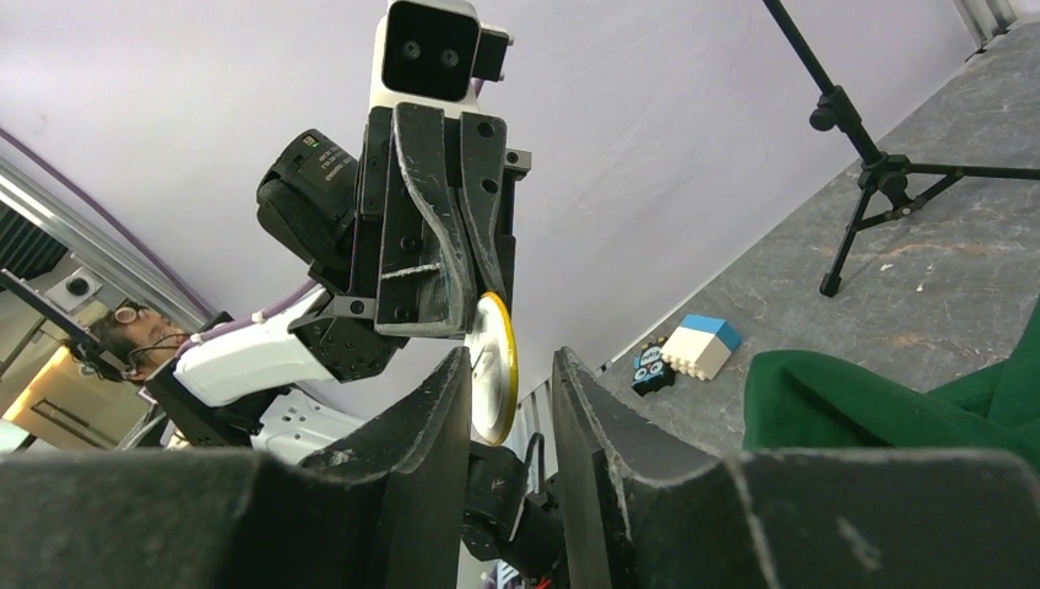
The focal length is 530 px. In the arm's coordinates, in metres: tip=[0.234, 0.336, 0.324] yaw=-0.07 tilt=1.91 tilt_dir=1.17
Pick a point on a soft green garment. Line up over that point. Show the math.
Soft green garment: pixel (821, 404)
Going straight down, the gripper lands at: (511, 355)
Error right in the picture ≈ 0.059 m
Error up in the picture ≈ 0.093 m (measured parallel to the ground, though from here the point appears below the landing spot)
Picture right, in the arm's axes = (cos(yaw), sin(yaw)) = (cos(-0.07), sin(-0.07)) = (0.998, -0.070)
Picture up, in the arm's axes = (-sin(yaw), cos(yaw)) = (0.070, 0.998)
Move = error right × picture right + error up × picture up = 0.059 × (0.998, -0.070) + 0.093 × (0.070, 0.998) = (0.065, 0.089) m
New position = tip + move = (0.234, 0.336) + (0.065, 0.089) = (0.299, 0.425) m
Distance to move = √(0.065² + 0.089²) = 0.110 m
Lined up to begin with (within 0.02 m)? 0.110 ≥ 0.02, so no
